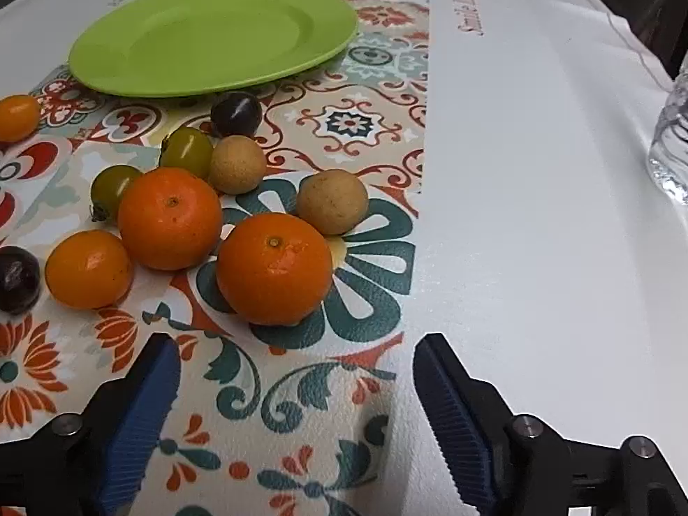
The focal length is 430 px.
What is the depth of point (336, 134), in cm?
23.3
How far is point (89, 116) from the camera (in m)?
0.253
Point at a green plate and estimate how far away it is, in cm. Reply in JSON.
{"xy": [211, 36], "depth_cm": 31.4}
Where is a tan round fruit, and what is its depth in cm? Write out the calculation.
Position in the image: (331, 197)
Opposite edges: (305, 179), (359, 220)
Size in pixels = sqrt((359 - 305)^2 + (220 - 179)^2) = 68 px
Real size ≈ 2.8 cm
Distance from the camera = focal length * real size / size in pixels = 430 * 2.8 / 68 = 17.7 cm
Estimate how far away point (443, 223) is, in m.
0.190
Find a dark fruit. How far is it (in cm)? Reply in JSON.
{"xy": [12, 276], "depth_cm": 14.8}
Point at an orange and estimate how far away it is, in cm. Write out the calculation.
Position in the image: (273, 263)
Opposite edges: (240, 315), (308, 224)
Size in pixels = sqrt((308 - 240)^2 + (315 - 224)^2) = 114 px
Real size ≈ 3.9 cm
Distance from the camera = focal length * real size / size in pixels = 430 * 3.9 / 114 = 14.7 cm
